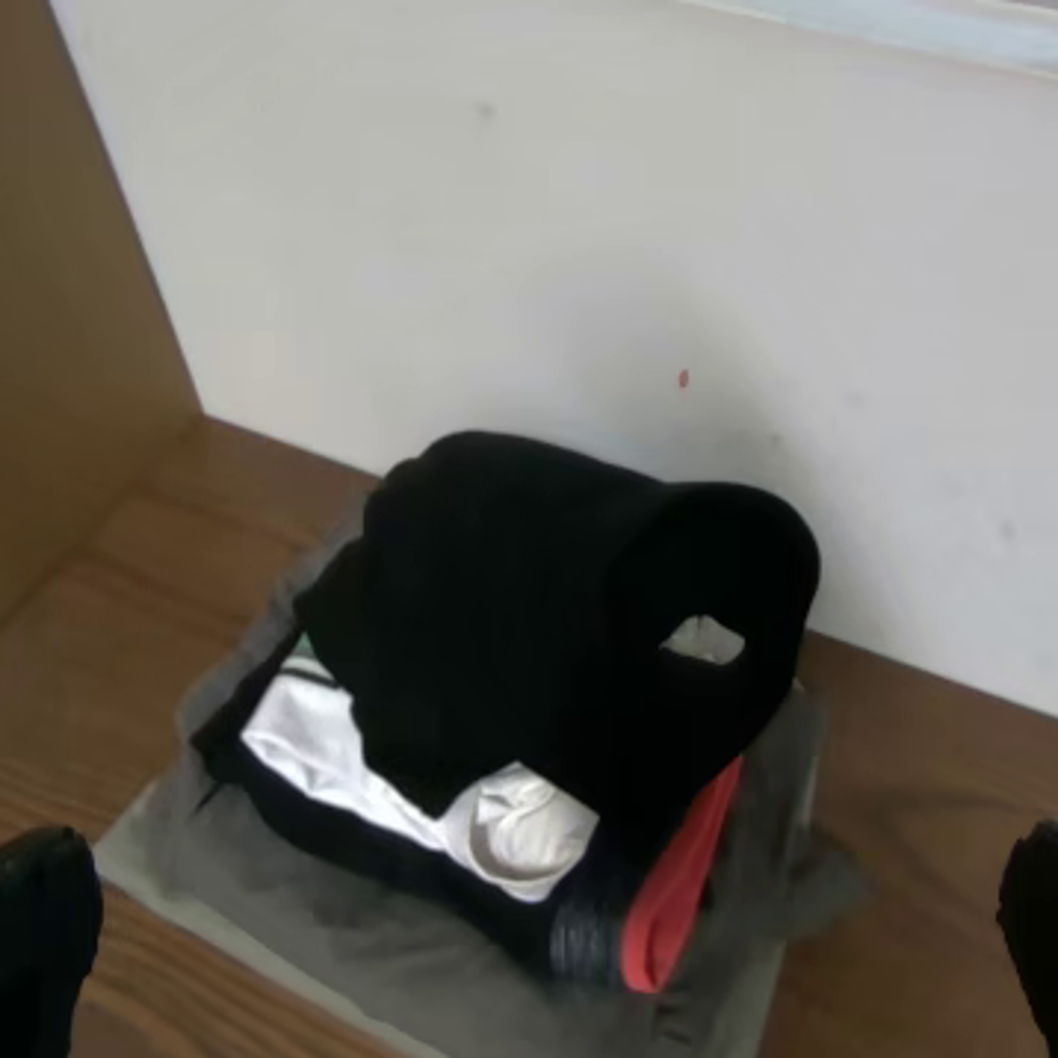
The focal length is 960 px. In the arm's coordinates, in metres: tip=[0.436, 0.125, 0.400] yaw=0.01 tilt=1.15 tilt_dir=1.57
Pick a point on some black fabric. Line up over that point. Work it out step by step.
Black fabric: at (495, 610)
Going straight down, the gripper lands: below the picture
Gap right in the picture ≈ -0.019 m
Gap up in the picture ≈ 0.221 m
Picture right, in the arm's axes = (cos(yaw), sin(yaw)) = (cos(0.01), sin(0.01)) = (1.000, 0.010)
Picture up, in the arm's axes = (-sin(yaw), cos(yaw)) = (-0.010, 1.000)
Move = gap right × picture right + gap up × picture up = -0.019 × (1.000, 0.010) + 0.221 × (-0.010, 1.000) = (-0.021, 0.221) m
Goal = tip + move = (0.436, 0.125) + (-0.021, 0.221) = (0.415, 0.346) m
Length of the move = √((-0.021)² + 0.221²) = 0.222 m
Lined up before the move (within 0.02 m)? 0.222 ≥ 0.02, so no
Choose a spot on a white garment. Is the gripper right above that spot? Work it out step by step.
White garment: at (512, 828)
Going straight down, the gripper lands: below the picture
Gap right in the picture ≈ -0.007 m
Gap up in the picture ≈ 0.139 m
Picture right, in the arm's axes = (cos(yaw), sin(yaw)) = (cos(0.01), sin(0.01)) = (1.000, 0.010)
Picture up, in the arm's axes = (-sin(yaw), cos(yaw)) = (-0.010, 1.000)
Move = gap right × picture right + gap up × picture up = -0.007 × (1.000, 0.010) + 0.139 × (-0.010, 1.000) = (-0.008, 0.139) m
Goal = tip + move = (0.436, 0.125) + (-0.008, 0.139) = (0.428, 0.264) m
Length of the move = √((-0.008)² + 0.139²) = 0.139 m
Lined up (within 0.02 m)? 0.139 ≥ 0.02, so no
